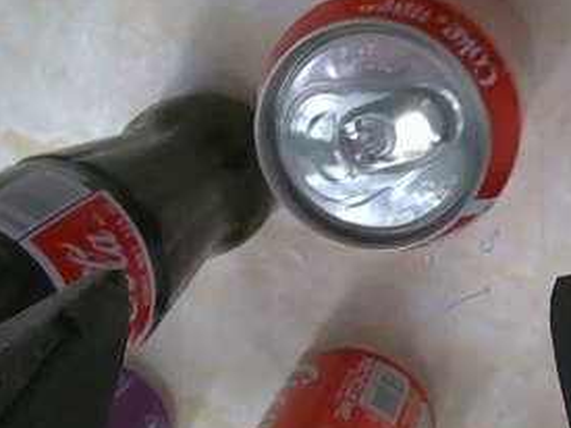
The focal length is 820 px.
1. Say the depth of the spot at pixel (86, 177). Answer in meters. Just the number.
0.218
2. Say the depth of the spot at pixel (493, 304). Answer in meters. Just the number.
0.309
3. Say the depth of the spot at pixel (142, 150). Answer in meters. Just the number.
0.251
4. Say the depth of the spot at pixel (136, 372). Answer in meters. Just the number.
0.363
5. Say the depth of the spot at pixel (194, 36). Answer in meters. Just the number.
0.313
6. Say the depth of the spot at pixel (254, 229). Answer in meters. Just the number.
0.309
